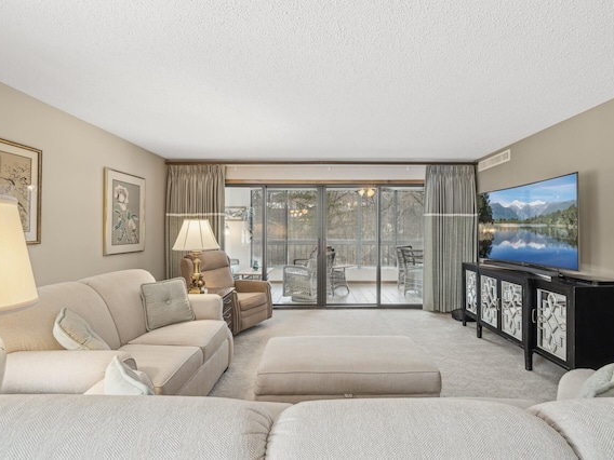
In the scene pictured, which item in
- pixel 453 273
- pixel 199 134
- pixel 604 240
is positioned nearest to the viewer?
pixel 604 240

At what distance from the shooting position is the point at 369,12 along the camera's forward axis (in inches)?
66.3

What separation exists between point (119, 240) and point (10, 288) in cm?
333

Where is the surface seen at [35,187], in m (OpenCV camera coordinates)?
(-2.18, -0.34, 2.93)

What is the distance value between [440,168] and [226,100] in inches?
140

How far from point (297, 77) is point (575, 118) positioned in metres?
2.62

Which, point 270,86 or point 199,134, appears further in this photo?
point 199,134

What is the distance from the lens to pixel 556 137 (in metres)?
3.43

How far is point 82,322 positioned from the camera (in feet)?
7.02

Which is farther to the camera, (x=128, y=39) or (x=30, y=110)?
(x=30, y=110)

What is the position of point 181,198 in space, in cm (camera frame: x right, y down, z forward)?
(-186, -47, 533)

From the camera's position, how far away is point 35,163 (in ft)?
9.59

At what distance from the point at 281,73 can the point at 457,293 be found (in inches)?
167

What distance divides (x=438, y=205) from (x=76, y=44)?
4.63 meters

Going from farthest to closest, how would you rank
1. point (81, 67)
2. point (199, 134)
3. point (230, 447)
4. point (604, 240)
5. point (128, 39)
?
point (199, 134), point (604, 240), point (81, 67), point (128, 39), point (230, 447)

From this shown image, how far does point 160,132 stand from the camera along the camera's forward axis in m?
3.87

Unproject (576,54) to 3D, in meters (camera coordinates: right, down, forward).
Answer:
(1.59, -1.04, 2.04)

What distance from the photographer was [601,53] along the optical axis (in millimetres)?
2021

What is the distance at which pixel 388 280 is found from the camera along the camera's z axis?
18.2 feet

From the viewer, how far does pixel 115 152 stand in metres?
4.04

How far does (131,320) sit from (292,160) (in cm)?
324

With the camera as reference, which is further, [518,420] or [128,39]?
[128,39]

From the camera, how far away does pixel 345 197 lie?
5533mm
